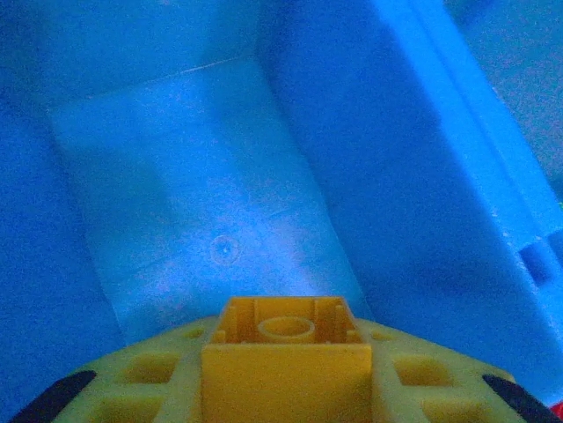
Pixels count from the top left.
Input: Of two statements, 'the blue tray at (x=177, y=176) is left of the centre' and 'the blue tray at (x=177, y=176) is right of the centre', which is false, the first or the second?
a. the first b. the second
Output: b
Input: In a horizontally flipped print of this photo, which half, left or right, should you tell a friend to check for the part of the blue tray at (x=177, y=176)?
a. right b. left
Output: a
